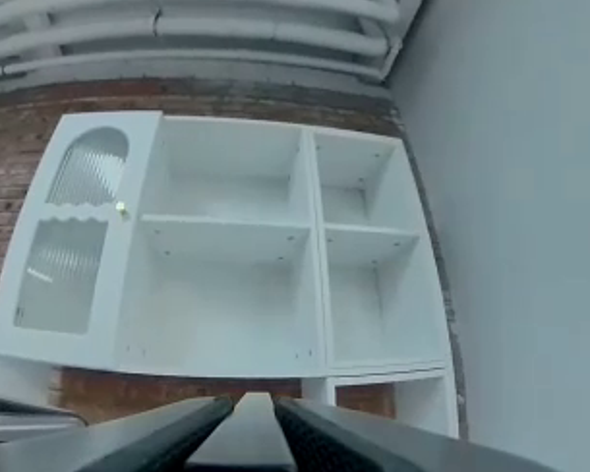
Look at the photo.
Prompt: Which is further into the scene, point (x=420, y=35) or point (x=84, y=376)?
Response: Farther: point (x=420, y=35)

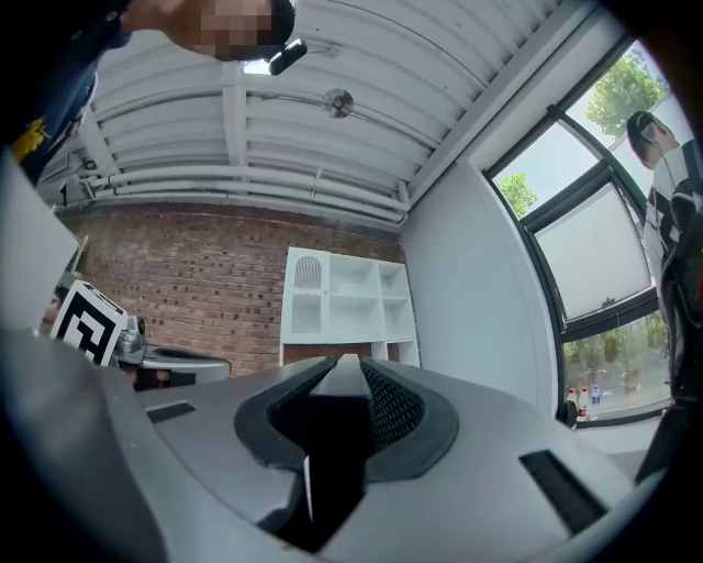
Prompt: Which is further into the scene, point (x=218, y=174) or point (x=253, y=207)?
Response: Farther: point (x=253, y=207)

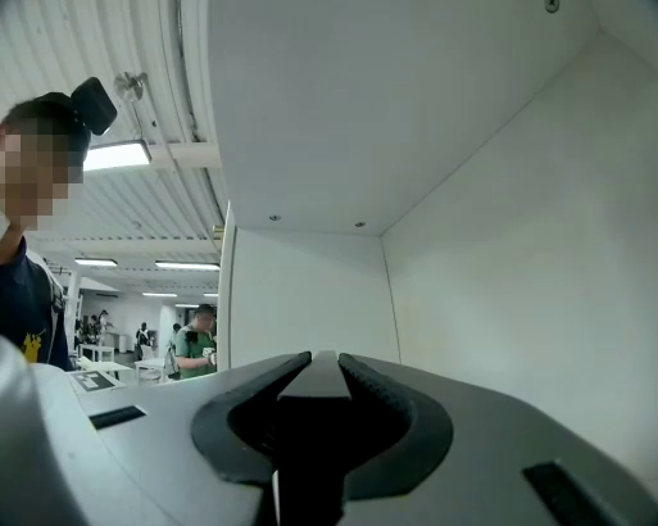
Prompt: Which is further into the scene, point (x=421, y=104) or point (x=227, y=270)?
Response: Farther: point (x=227, y=270)

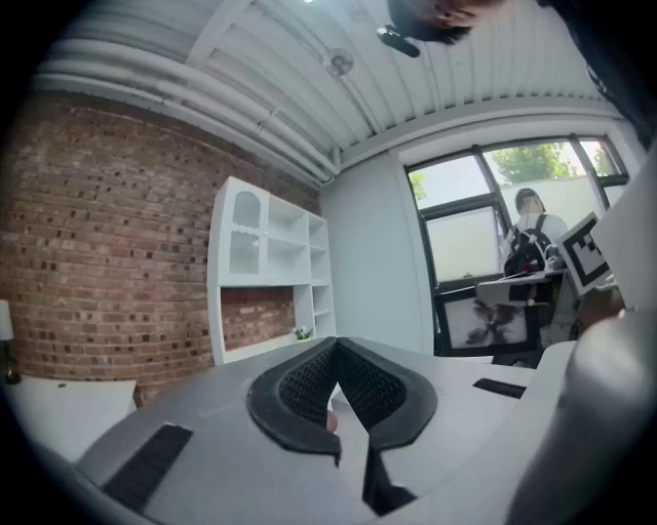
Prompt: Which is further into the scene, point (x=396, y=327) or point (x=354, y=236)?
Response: Farther: point (x=354, y=236)

